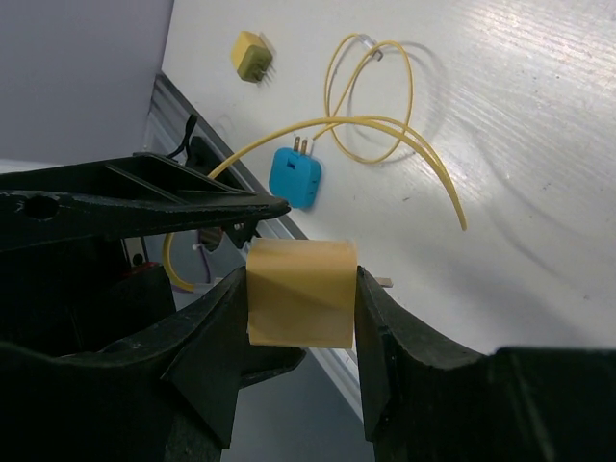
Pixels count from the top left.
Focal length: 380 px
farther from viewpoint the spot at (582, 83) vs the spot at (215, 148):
The spot at (215, 148).
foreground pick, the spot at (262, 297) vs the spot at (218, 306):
The spot at (218, 306).
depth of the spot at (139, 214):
12.9 centimetres.
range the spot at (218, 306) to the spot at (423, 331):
5.2 centimetres.
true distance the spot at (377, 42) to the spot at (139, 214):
28.6 centimetres.
